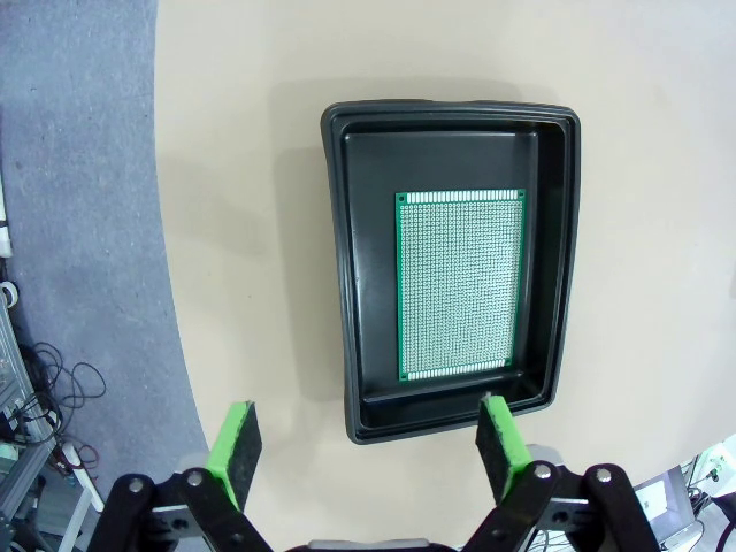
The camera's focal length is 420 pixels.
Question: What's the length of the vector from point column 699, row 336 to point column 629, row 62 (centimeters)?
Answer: 26.7

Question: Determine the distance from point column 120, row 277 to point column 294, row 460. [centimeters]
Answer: 100.8

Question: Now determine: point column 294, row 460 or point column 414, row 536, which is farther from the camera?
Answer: point column 414, row 536

